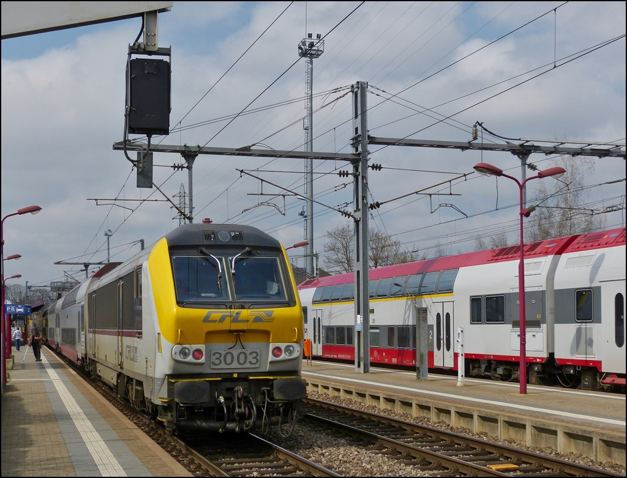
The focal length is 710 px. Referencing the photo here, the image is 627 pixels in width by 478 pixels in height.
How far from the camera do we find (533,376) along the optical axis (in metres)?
18.7

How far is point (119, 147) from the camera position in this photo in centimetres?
1936

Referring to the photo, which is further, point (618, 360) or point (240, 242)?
point (618, 360)

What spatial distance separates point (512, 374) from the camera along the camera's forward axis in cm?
1986

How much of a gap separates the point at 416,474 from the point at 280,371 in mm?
2407

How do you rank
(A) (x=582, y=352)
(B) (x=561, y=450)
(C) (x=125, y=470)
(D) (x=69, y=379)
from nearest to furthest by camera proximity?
1. (C) (x=125, y=470)
2. (B) (x=561, y=450)
3. (A) (x=582, y=352)
4. (D) (x=69, y=379)

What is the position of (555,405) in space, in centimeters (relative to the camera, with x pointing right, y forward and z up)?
(467, 1377, -322)

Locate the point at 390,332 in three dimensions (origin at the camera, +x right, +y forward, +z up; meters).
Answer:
(2.72, 25.19, -3.29)

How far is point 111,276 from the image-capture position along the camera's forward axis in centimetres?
1609

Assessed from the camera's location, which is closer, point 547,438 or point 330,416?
point 547,438

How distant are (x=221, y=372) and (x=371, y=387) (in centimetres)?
817

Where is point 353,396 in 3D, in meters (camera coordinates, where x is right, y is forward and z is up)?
(1.00, 17.72, -3.93)

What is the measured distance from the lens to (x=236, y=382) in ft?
33.3

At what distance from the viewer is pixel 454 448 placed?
10938mm

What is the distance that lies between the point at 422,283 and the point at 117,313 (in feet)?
39.1

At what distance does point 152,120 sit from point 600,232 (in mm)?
11751

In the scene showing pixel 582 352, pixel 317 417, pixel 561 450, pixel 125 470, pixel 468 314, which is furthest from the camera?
pixel 468 314

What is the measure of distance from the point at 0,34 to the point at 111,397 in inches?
503

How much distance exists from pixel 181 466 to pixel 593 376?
11.3 meters

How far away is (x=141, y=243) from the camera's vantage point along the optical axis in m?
33.2

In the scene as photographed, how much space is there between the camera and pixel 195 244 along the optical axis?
10742mm

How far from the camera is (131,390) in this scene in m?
13.4

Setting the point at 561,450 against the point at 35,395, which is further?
the point at 35,395
